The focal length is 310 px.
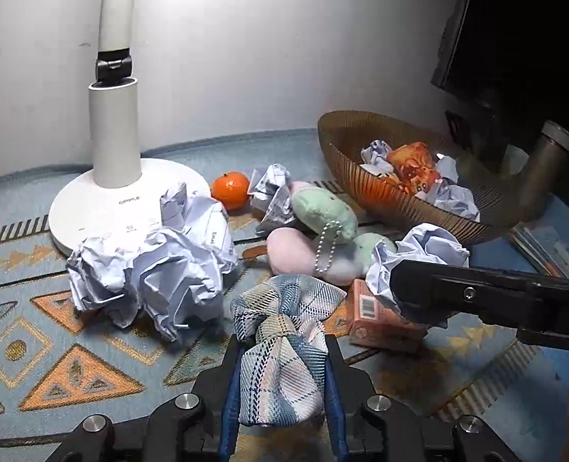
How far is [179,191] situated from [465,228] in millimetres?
237

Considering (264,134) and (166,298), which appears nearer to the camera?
(166,298)

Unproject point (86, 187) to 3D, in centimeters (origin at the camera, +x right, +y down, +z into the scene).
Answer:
(-19.3, -4.7, 25.7)

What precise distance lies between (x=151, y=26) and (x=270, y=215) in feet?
0.784

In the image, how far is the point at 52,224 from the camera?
8.26 inches

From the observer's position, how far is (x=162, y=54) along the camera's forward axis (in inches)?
10.86

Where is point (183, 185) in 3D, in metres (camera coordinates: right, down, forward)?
(-0.072, -0.033, 0.212)

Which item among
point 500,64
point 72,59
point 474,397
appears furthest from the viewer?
point 500,64

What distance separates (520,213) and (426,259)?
0.818 ft

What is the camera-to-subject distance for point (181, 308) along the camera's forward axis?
16.3cm

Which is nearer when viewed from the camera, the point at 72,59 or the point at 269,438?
the point at 269,438

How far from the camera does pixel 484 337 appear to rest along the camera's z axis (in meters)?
0.226

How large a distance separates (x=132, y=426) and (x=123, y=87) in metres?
0.248

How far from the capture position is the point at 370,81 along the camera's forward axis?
15.82 inches

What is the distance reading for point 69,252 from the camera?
20.0 cm

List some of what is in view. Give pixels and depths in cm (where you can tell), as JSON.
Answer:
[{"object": "small orange carton", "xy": [379, 318], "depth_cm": 19.7}, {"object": "plaid fabric bow", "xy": [282, 355], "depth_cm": 10.6}, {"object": "white desk lamp", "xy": [107, 214], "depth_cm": 23.4}, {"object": "paper ball", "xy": [419, 255]}, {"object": "ribbed brown bowl", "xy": [385, 199], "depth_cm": 25.8}]

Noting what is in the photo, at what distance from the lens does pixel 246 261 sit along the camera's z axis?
0.805 feet

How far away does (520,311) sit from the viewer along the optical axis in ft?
0.228
